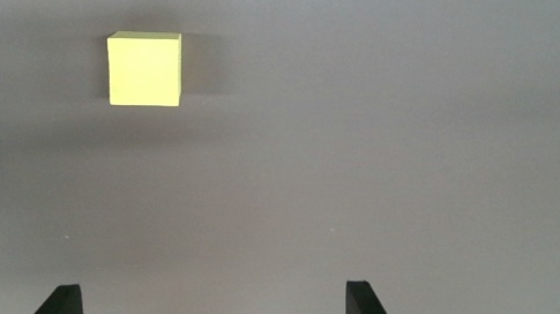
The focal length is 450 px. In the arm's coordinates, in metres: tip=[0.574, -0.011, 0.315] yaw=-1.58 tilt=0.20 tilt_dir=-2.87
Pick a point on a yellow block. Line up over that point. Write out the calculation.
Yellow block: pixel (144, 61)
Spot straight below the gripper: (213, 94)
Error right in the picture ≈ -0.058 m
Error up in the picture ≈ 0.044 m
Picture right, in the arm's axes = (cos(yaw), sin(yaw)) = (cos(-1.58), sin(-1.58)) = (-0.009, -1.000)
Picture up, in the arm's axes = (-sin(yaw), cos(yaw)) = (1.000, -0.009)
Move = error right × picture right + error up × picture up = -0.058 × (-0.009, -1.000) + 0.044 × (1.000, -0.009) = (0.045, 0.058) m
Goal = tip + move = (0.574, -0.011) + (0.045, 0.058) = (0.619, 0.047) m
Distance to move = √(0.045² + 0.058²) = 0.073 m
Lined up before the move (within 0.02 m)? 0.073 ≥ 0.02, so no
